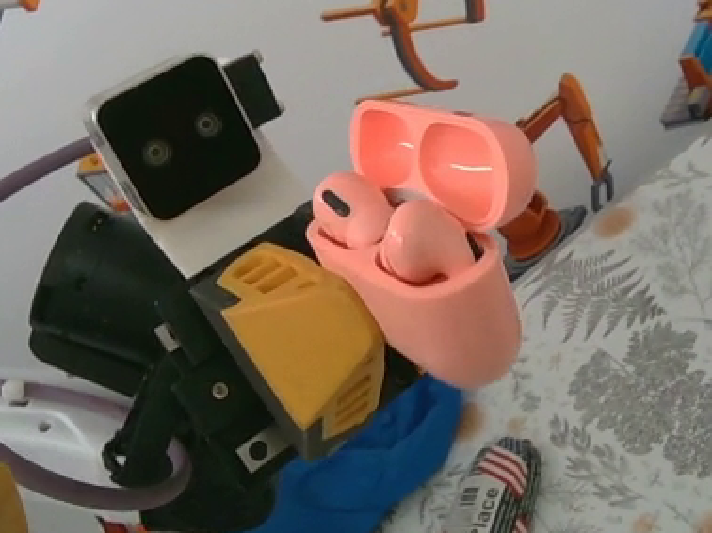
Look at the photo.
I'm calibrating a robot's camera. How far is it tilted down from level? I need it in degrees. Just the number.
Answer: 27
